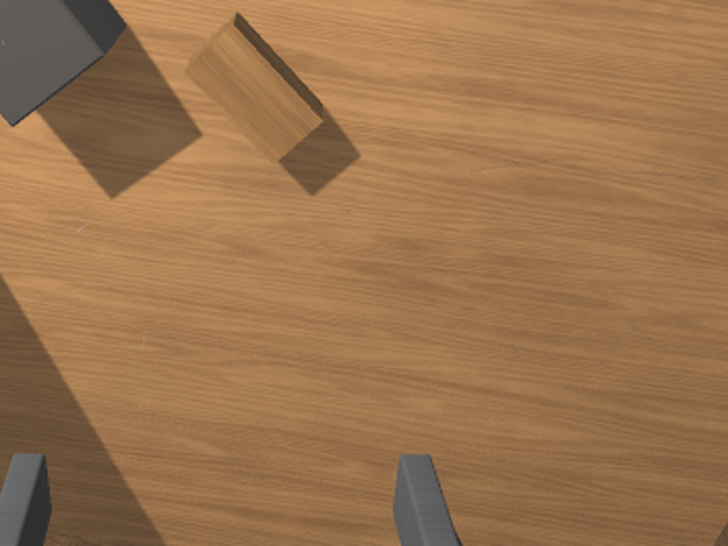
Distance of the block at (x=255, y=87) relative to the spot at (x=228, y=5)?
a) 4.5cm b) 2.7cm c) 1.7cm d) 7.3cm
a
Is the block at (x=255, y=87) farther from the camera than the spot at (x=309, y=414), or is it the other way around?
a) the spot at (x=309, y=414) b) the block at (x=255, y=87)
a
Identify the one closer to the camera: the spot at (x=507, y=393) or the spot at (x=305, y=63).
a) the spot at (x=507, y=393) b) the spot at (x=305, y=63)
b
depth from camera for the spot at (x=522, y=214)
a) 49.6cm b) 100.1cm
a
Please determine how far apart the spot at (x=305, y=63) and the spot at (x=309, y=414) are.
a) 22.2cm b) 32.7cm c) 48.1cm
a
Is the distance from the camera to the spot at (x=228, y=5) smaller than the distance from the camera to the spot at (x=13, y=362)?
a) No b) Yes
b
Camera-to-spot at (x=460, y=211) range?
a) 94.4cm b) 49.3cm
b
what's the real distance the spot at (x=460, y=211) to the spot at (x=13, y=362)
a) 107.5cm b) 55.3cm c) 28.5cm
c
